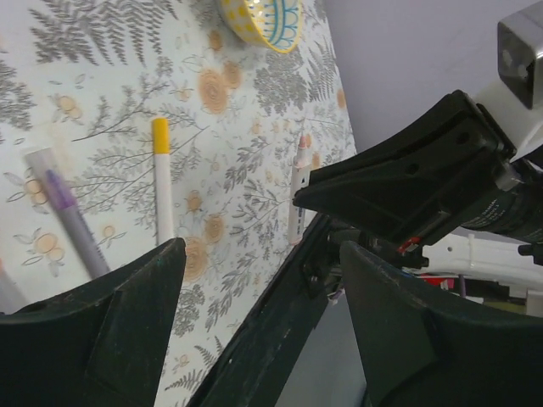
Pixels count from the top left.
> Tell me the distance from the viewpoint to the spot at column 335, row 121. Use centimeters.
Looking through the camera, the spot at column 335, row 121 is about 61.4 centimeters away.
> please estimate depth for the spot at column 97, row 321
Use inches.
The spot at column 97, row 321 appears at a camera distance of 2.9 inches.
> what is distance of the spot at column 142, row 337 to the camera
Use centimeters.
The spot at column 142, row 337 has a depth from the camera of 9.9 centimeters.
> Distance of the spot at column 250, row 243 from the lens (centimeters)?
Looking through the camera, the spot at column 250, row 243 is about 39.1 centimeters away.
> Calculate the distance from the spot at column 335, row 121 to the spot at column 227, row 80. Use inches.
The straight-line distance between the spot at column 335, row 121 and the spot at column 227, row 80 is 11.9 inches.
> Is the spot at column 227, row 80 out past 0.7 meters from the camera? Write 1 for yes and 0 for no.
0
